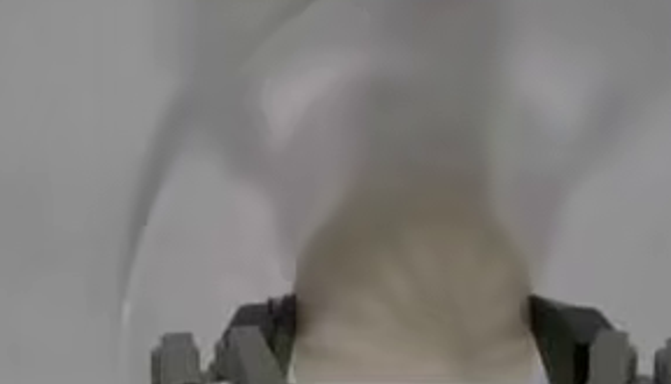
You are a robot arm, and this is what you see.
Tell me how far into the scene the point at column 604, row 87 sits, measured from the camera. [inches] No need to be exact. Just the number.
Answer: 11
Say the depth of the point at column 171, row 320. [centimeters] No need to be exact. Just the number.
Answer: 27
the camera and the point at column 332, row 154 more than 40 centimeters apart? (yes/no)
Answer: No
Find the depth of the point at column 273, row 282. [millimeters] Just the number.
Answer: 275
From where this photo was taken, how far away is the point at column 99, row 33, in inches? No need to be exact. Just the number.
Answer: 11
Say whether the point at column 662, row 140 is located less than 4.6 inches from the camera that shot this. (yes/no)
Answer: No
